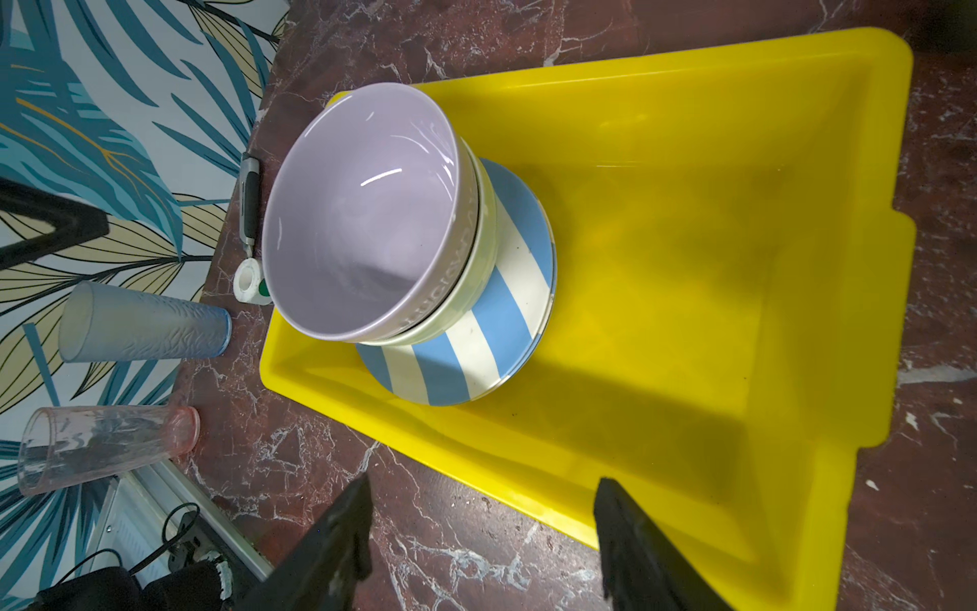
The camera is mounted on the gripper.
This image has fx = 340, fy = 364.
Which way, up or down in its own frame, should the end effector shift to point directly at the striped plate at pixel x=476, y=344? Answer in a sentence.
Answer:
Move down.
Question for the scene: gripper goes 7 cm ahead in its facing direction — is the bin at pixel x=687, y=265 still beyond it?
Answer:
Yes.
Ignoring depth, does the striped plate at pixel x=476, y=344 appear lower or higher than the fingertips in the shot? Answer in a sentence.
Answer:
The striped plate at pixel x=476, y=344 is higher in the shot.
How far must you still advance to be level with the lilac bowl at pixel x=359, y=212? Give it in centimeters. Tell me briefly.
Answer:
21.2 cm more.
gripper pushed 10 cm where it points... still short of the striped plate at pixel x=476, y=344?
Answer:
Yes.
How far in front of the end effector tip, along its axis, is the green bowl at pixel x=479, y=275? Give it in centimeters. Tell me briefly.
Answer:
Around 14.3 cm to go.
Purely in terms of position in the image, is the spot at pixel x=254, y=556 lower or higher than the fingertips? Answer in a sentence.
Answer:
In the image, the spot at pixel x=254, y=556 appears lower than the fingertips.
